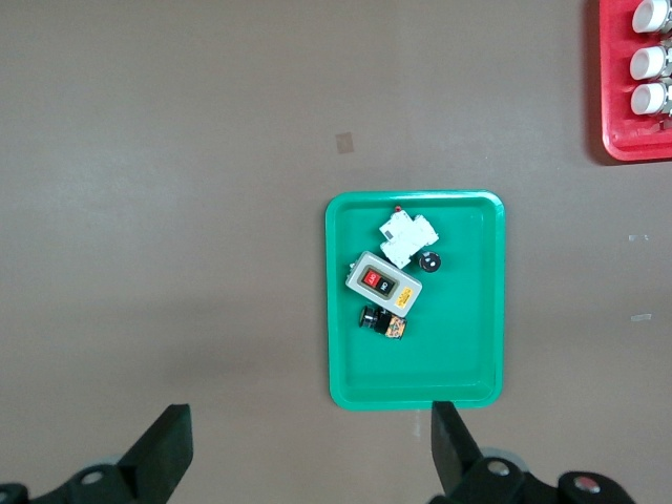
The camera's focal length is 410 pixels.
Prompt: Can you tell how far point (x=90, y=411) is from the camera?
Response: 0.643m.

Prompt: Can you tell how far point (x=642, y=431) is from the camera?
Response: 0.652m.

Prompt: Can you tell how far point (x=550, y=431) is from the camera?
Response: 0.651m.

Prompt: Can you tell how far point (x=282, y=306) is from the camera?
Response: 0.629m.

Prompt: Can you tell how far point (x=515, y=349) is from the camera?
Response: 0.638m.

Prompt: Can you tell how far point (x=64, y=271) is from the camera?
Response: 0.622m.

